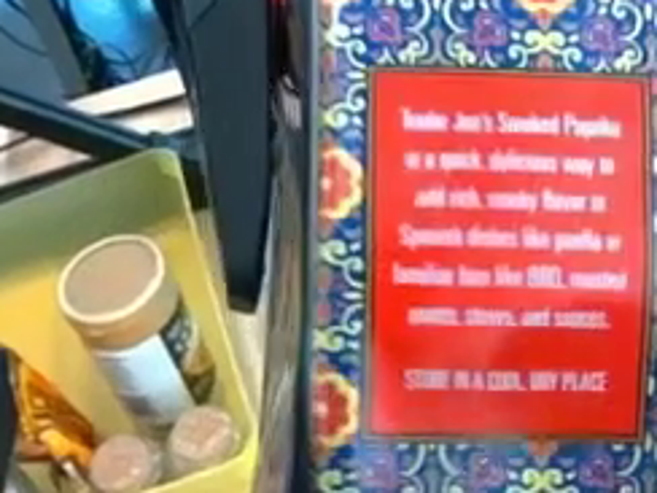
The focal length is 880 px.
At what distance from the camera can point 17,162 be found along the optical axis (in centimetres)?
70.3

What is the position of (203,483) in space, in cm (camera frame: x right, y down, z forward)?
(-6.0, 11.1, 41.2)

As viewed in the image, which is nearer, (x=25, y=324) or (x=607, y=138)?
(x=607, y=138)

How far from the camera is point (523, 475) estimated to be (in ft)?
0.283

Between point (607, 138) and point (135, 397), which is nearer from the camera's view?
point (607, 138)

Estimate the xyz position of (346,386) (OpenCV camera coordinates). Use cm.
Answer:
(0.1, 1.3, 8.5)

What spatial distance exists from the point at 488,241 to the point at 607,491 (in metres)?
0.027

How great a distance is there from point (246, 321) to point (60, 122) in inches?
6.90

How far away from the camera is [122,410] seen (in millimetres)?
515

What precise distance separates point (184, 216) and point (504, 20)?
52.4cm

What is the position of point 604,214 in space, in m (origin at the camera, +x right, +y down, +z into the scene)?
(0.027, -0.003, 0.090)

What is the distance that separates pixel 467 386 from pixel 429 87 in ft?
0.098

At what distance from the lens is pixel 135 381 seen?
44.7cm

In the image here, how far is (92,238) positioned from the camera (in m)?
0.606

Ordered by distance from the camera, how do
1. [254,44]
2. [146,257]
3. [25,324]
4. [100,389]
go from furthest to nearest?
[25,324], [100,389], [146,257], [254,44]

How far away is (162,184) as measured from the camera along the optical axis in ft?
1.948

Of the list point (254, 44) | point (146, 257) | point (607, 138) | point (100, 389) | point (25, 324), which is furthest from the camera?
point (25, 324)

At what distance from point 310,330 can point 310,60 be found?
0.028 meters

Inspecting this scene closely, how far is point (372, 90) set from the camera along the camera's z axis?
0.292 ft

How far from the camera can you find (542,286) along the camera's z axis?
8.9cm

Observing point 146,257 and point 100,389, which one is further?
point 100,389

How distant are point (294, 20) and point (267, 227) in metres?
0.028

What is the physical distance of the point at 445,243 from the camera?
88 millimetres
